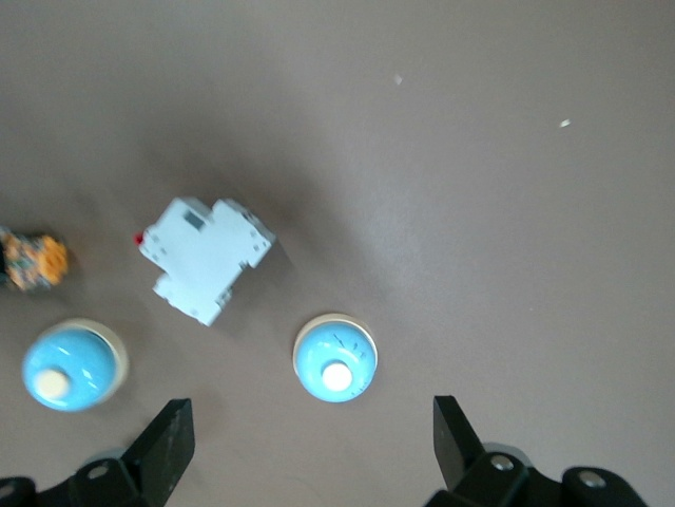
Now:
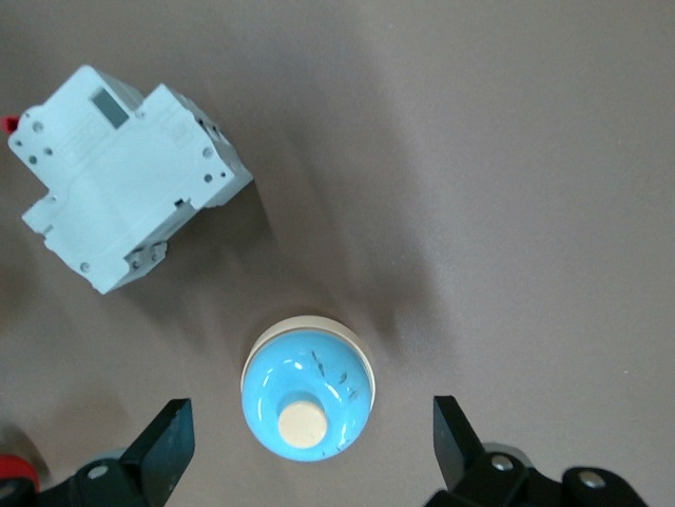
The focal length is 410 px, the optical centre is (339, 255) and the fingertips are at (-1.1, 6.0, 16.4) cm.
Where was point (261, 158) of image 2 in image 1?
[279, 225]
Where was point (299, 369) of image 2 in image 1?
[328, 346]
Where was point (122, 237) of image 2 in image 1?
[212, 290]
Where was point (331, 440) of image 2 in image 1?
[355, 384]
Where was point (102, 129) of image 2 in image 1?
[192, 233]
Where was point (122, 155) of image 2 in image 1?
[205, 245]
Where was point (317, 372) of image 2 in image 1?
[339, 345]
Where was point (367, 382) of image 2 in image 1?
[370, 346]
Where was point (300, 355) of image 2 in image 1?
[327, 338]
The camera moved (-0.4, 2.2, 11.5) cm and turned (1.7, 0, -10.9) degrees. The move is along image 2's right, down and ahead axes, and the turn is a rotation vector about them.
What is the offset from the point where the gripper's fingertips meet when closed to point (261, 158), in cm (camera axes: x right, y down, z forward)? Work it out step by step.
In image 1: (279, 225)
Lens distortion: small
With the camera's turn undone = (279, 225) rotated by (-1.7, 0, 10.9) degrees = (285, 226)
Parallax in y = 226 − 158 = 68 px
Pixels from centre = 226 − 255 = -29 px
Depth = (focal length × move down − pixels from centre × move ahead) / parallax = (410 × 2.2 − (-29) × 11.5) / 68 = (902 − (-333.5)) / 68 = 1235.5 / 68 = 18.2 cm
Right of the camera = (x − centre x) × depth / focal length = (261 − 339) × 18.2 / 410 = -3.5 cm
Down from the camera = (y − centre y) × depth / focal length = (158 − 255) × 18.2 / 410 = -4.3 cm
Offset = (right, down, depth) − fingertips = (-3.5, -4.3, 18.2) − (-1.1, 6.0, 16.4) = (-2.4, -10.3, 1.8) cm
Between the fingers? no
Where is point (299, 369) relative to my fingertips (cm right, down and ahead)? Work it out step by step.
In image 1: (328, 346)
Lens distortion: small
With the camera's turn undone = (328, 346) rotated by (-1.7, 0, 10.9) degrees = (310, 355)
Parallax in y = 355 − 369 = -14 px
Pixels from centre = 355 − 255 = 100 px
Depth = (focal length × move down − pixels from centre × move ahead) / parallax = (410 × 2.2 − 100 × 11.5) / (-14) = (902 − 1150) / (-14) = -248 / (-14) = 17.7 cm
Right of the camera = (x − centre x) × depth / focal length = (299 − 339) × 17.7 / 410 = -1.7 cm
Down from the camera = (y − centre y) × depth / focal length = (369 − 255) × 17.7 / 410 = 4.9 cm
Offset = (right, down, depth) − fingertips = (-1.7, 4.9, 17.7) − (-1.1, 6.0, 16.4) = (-0.6, -1.1, 1.3) cm
Between the fingers? maybe
